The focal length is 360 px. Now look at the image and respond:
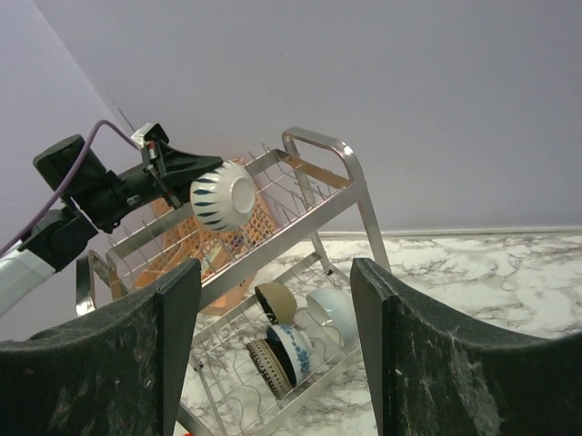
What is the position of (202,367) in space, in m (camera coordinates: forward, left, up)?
(0.812, 0.206, -0.337)

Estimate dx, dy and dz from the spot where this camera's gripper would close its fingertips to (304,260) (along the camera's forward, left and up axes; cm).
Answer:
(75.0, -3.5, -8.3)

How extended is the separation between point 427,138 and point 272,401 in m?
0.619

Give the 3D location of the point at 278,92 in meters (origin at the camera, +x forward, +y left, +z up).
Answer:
(0.811, 0.032, 0.289)

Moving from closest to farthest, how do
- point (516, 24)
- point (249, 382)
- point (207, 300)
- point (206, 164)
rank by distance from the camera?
point (207, 300)
point (206, 164)
point (516, 24)
point (249, 382)

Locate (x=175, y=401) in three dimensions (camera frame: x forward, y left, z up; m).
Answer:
(0.112, 0.037, -0.058)

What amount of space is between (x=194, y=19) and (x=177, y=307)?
82.0 centimetres

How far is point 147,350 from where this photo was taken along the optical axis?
90 millimetres

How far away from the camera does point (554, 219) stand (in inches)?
30.08

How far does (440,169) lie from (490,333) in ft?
2.575

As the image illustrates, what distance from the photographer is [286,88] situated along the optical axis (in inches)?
31.34

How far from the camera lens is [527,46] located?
1.924ft

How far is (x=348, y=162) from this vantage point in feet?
1.595

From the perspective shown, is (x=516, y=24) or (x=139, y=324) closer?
(x=139, y=324)

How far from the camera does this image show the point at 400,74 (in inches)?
27.05

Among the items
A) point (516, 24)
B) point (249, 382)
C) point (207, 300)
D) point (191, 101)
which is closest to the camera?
point (207, 300)

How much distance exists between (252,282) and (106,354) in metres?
0.927

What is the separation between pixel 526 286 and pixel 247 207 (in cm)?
56.0

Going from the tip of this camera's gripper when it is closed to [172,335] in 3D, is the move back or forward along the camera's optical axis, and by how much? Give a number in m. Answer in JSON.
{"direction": "back", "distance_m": 0.040}

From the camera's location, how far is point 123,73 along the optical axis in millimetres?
938

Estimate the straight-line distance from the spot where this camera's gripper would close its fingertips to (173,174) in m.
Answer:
0.382

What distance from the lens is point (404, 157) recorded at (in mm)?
801

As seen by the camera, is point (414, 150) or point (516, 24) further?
point (414, 150)

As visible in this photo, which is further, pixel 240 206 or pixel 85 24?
pixel 85 24

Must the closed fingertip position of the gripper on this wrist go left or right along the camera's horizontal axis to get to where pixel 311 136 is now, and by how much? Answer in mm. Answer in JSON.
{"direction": "right", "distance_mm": 35}

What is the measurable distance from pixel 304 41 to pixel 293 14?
5.3 centimetres

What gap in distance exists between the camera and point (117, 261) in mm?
581
